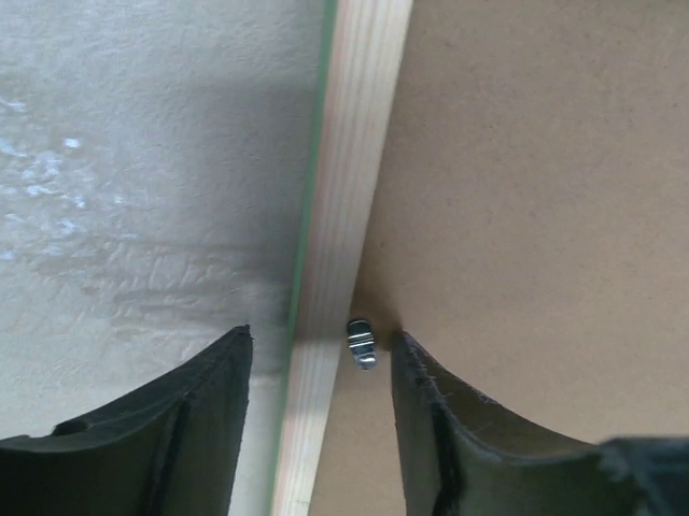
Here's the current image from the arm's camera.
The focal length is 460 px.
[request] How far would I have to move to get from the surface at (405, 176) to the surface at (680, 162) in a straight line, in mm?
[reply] 84 millimetres.
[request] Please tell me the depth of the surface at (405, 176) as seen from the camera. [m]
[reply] 0.126 metres.
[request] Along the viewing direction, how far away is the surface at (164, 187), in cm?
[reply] 12.0 centimetres.
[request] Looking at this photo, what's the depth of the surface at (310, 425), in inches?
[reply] 6.8 inches.
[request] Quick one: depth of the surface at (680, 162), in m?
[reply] 0.136 metres.
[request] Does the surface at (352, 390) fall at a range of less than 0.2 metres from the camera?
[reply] Yes.
